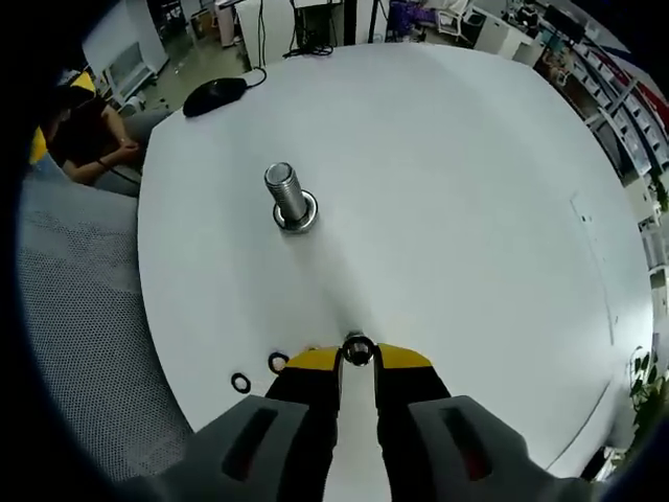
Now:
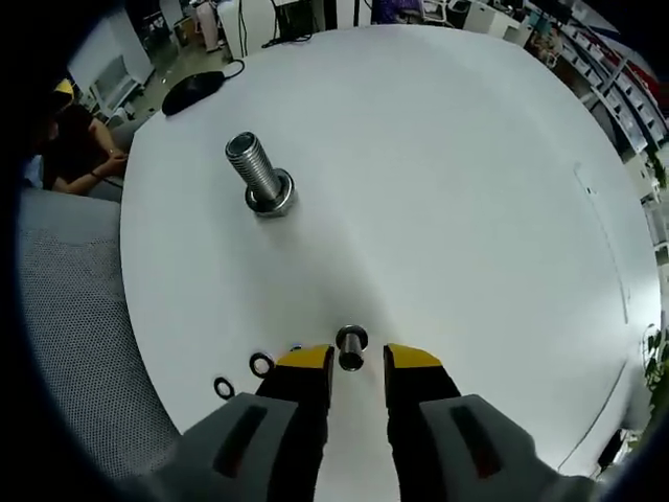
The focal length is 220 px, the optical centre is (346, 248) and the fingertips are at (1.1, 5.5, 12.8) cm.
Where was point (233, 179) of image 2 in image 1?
[257, 190]
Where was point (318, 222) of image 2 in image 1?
[335, 238]
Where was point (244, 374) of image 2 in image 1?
[262, 371]
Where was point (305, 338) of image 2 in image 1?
[321, 339]
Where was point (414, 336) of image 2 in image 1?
[412, 343]
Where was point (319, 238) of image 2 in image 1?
[337, 255]
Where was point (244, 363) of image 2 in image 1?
[262, 361]
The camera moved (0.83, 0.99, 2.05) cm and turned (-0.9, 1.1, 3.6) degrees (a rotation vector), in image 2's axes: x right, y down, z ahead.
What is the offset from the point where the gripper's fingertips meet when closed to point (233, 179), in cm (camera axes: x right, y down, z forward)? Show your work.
In image 1: (257, 190)
Lens distortion: too large to triangulate
Estimated depth ~ 17.5 cm
Right of the camera ~ -10.3 cm
Down from the camera ~ -6.3 cm
From the fingertips = (right, down, depth) - fingertips = (-10.3, -6.3, 17.5) - (1.1, 5.5, 12.8) = (-11.4, -11.8, 4.7) cm
If I closed now, would that point be between the fingertips? no
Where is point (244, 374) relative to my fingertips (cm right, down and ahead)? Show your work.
In image 1: (262, 371)
Lens distortion: too large to triangulate
Estimated depth ~ 13.3 cm
Right of the camera ~ -7.7 cm
Down from the camera ~ 9.5 cm
From the fingertips = (right, down, depth) - fingertips = (-7.7, 9.5, 13.3) - (1.1, 5.5, 12.8) = (-8.8, 4.0, 0.5) cm
If I closed now, would that point be between the fingertips? no
